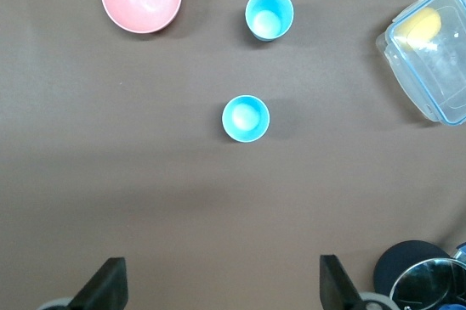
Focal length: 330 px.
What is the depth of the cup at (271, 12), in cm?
53.2
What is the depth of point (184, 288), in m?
0.65
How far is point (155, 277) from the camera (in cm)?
65.1
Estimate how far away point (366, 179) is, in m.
0.63
